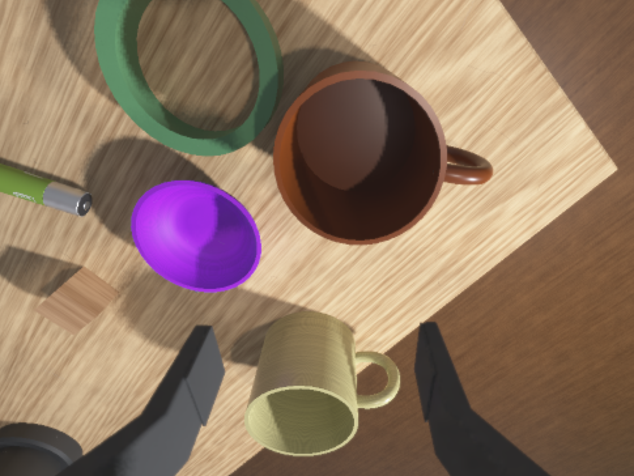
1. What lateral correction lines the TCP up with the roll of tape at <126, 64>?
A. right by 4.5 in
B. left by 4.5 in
B
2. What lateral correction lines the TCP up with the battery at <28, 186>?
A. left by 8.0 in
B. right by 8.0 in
A
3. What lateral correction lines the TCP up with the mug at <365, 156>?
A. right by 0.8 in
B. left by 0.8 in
A
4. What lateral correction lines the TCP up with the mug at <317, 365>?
Left by 0.6 in
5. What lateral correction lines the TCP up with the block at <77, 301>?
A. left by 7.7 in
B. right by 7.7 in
A
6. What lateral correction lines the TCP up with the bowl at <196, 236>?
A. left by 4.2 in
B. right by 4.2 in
A
